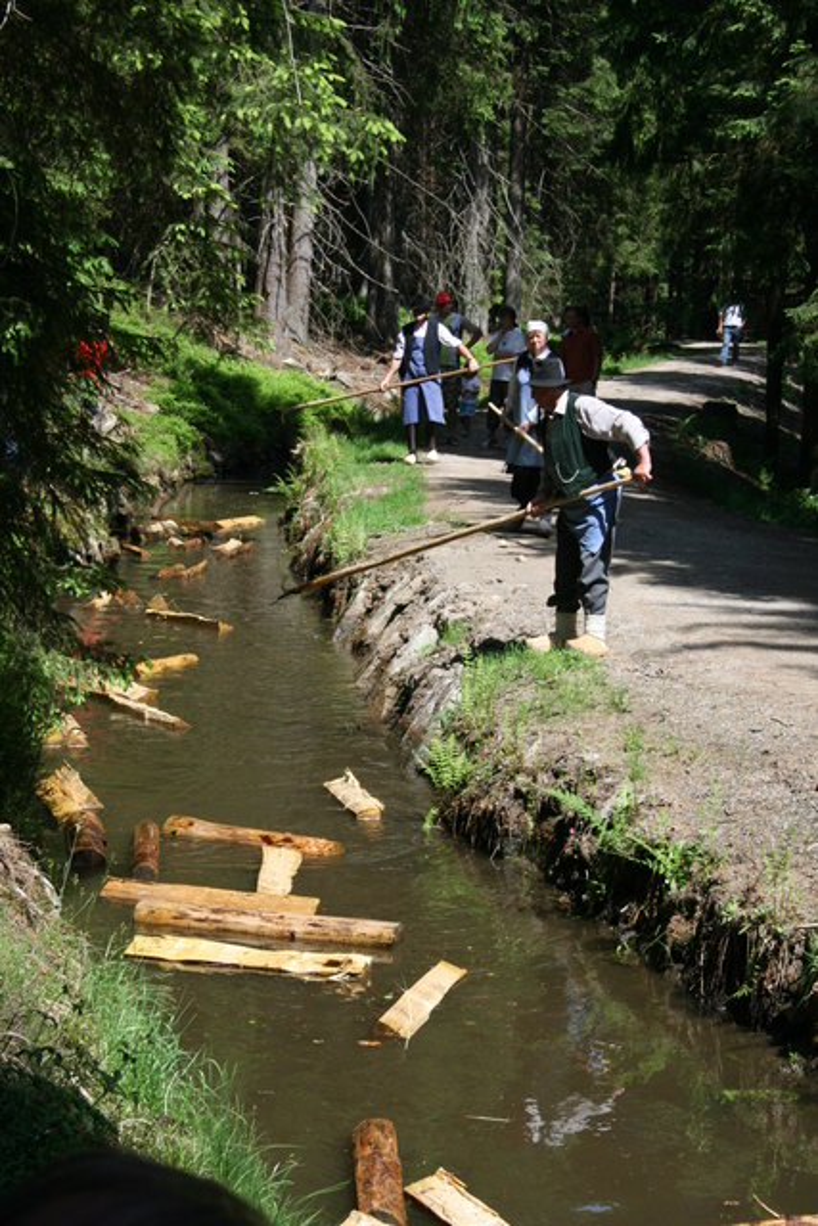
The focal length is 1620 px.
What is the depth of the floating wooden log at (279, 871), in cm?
875.0
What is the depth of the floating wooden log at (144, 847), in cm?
882.8
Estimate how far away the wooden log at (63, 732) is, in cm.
1113.3
